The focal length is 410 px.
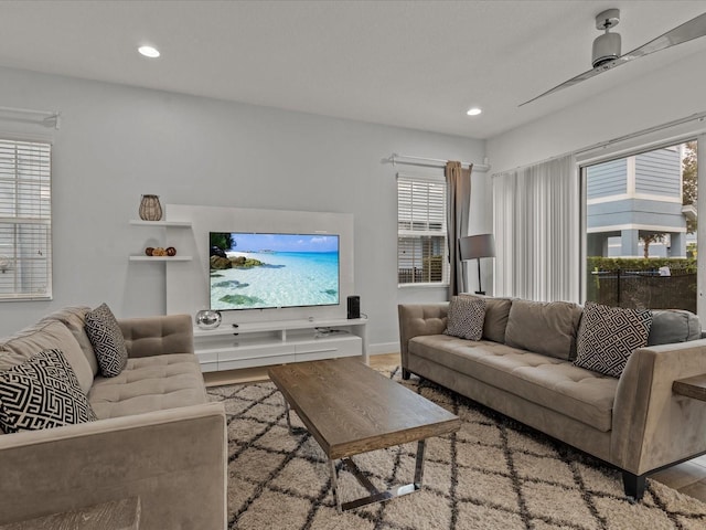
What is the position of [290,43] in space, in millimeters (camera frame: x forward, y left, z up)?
(3000, 451, 1600)

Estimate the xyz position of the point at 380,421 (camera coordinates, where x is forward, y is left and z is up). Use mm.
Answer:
(1768, -115, -665)

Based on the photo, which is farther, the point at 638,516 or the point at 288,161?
the point at 288,161

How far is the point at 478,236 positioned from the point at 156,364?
11.0 feet

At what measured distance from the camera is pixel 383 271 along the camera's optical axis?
480cm

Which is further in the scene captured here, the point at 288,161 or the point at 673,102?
the point at 288,161

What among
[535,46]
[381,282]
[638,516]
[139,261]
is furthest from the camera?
[381,282]

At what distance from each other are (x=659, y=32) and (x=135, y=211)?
4326 mm

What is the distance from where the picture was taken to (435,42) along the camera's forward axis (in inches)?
118

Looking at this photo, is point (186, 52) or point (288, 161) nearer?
point (186, 52)

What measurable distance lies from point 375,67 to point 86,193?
2.70 metres

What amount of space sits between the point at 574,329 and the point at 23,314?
14.1 ft

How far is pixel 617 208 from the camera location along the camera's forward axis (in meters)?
3.98

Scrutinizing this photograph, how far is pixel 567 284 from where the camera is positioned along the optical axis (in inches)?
167

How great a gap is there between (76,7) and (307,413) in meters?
2.81

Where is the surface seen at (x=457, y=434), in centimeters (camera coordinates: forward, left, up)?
(255, -64, -104)

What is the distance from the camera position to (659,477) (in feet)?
6.81

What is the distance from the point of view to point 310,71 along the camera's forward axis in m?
3.44

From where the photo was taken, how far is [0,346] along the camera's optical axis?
5.30ft

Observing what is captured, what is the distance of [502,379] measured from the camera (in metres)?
2.60

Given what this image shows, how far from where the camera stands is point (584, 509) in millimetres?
1787

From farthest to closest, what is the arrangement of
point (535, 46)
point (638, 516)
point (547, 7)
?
point (535, 46) > point (547, 7) > point (638, 516)

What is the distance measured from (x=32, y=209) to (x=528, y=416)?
4072 millimetres
